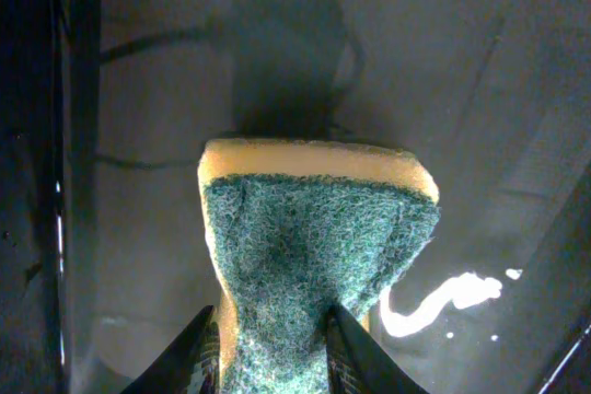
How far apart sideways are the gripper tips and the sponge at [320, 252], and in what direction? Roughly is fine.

1 centimetre right

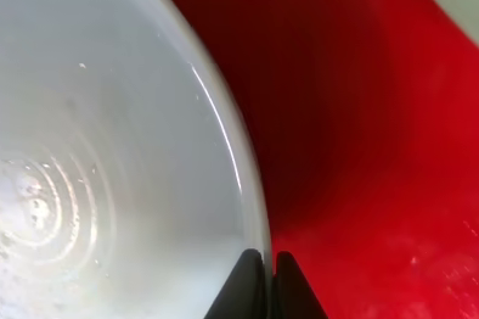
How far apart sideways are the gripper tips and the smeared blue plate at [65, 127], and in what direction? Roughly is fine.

6 centimetres left

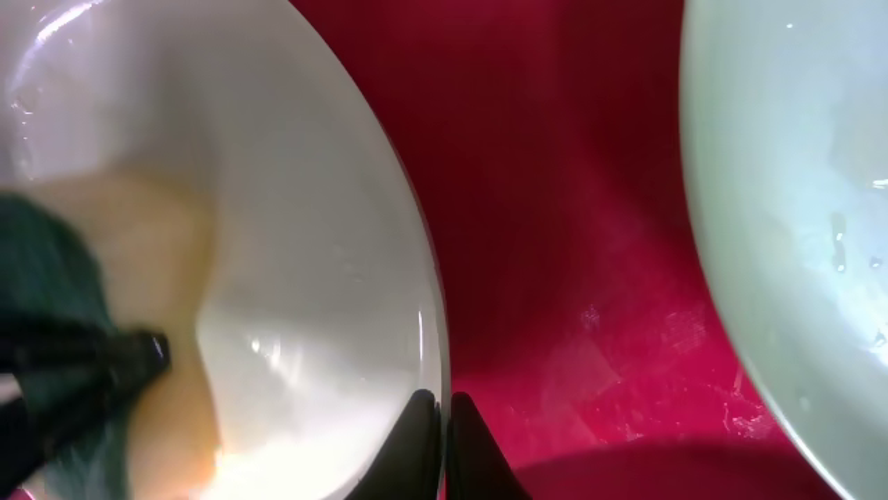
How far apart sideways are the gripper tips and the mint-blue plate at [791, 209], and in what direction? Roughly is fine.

6 centimetres right

